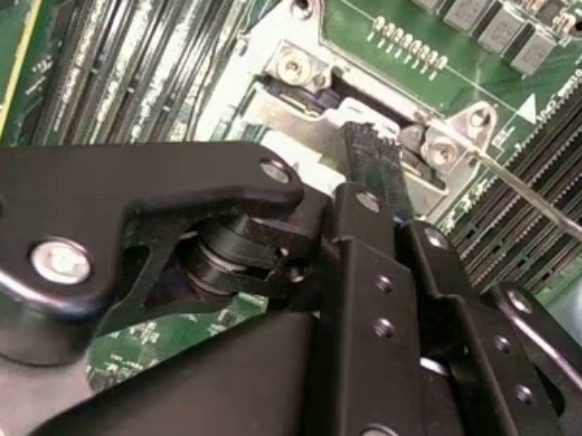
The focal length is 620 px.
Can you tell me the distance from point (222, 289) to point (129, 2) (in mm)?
85

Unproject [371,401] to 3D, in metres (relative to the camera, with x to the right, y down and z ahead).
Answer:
(0.010, 0.022, 0.073)

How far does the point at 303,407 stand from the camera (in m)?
0.076

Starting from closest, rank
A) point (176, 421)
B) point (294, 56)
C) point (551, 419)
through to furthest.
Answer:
point (176, 421) → point (551, 419) → point (294, 56)

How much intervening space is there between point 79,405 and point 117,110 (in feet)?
0.407

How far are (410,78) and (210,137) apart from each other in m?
0.058

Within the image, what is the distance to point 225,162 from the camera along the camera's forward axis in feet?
0.377

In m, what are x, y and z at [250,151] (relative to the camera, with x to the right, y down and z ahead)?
(-0.008, -0.013, 0.123)

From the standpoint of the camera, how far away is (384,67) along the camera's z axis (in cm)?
16.7

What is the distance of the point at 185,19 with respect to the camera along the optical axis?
16.2 centimetres

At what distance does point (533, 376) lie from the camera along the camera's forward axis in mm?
95

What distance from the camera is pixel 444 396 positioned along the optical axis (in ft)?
0.304

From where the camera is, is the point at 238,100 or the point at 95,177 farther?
the point at 238,100

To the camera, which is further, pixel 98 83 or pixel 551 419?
pixel 98 83

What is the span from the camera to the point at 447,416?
0.290ft

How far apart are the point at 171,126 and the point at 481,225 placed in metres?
0.097

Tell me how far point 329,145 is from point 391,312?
81 mm

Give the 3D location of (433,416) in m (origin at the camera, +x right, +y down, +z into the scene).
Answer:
(0.021, 0.029, 0.087)

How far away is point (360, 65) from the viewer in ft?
0.548

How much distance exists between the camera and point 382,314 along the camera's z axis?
91 millimetres

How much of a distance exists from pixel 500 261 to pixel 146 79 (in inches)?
4.77

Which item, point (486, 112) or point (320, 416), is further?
point (486, 112)

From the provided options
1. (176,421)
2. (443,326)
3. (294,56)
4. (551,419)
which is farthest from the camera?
(294,56)
